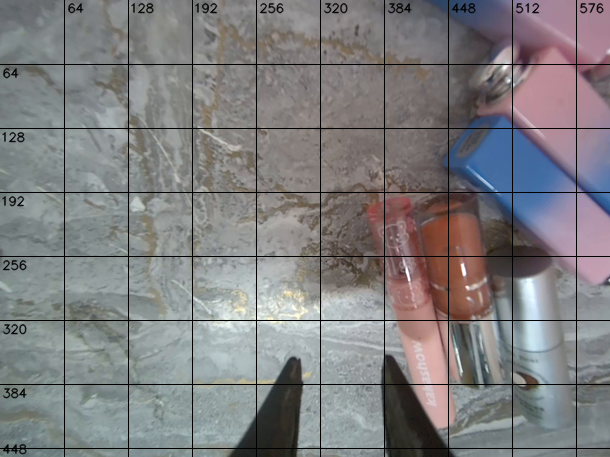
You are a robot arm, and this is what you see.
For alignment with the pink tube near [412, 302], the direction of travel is right.
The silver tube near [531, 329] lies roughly 7.8cm from the fingertips.
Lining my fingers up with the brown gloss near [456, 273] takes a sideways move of 4.2cm right.
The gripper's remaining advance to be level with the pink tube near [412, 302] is 1.8cm.
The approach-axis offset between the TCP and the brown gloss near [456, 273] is 1.8cm.
